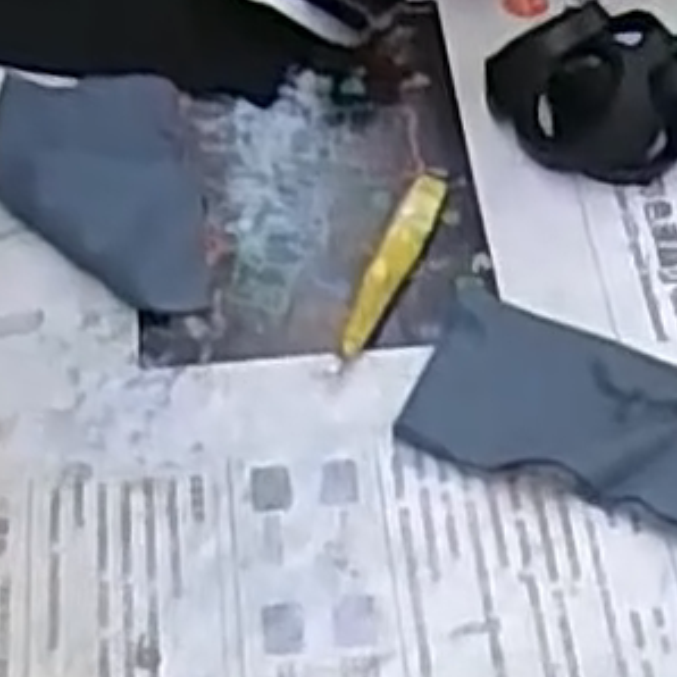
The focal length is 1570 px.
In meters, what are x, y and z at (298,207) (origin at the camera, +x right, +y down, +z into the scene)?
(-0.017, -0.056, 0.685)

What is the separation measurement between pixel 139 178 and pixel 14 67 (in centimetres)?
11.5

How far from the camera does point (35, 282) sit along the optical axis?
65.5 cm

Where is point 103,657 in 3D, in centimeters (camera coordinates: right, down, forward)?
(-8.1, 11.0, 54.5)

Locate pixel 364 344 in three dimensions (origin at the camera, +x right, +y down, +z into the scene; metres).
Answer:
(0.011, 0.002, 0.632)

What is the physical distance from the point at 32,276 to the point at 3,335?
3.0 cm

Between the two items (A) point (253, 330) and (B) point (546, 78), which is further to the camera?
(B) point (546, 78)

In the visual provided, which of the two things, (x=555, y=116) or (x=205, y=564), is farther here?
(x=555, y=116)

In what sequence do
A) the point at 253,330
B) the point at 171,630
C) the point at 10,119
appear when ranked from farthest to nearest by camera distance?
the point at 10,119
the point at 253,330
the point at 171,630

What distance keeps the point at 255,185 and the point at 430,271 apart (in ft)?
0.30

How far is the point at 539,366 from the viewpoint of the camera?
613 mm

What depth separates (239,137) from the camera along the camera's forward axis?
71.4cm

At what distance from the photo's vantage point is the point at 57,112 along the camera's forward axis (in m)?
0.71

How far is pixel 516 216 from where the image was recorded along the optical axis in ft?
2.23

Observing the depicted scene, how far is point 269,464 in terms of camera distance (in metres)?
0.59

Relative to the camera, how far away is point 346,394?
61.7cm

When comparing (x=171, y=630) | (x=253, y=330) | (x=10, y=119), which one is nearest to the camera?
(x=171, y=630)

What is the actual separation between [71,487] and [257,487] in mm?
69

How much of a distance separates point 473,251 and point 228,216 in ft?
0.35

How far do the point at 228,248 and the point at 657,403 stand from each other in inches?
7.67

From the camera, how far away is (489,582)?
0.56 m

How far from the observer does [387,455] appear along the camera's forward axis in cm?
59.4

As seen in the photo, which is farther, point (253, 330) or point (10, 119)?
point (10, 119)
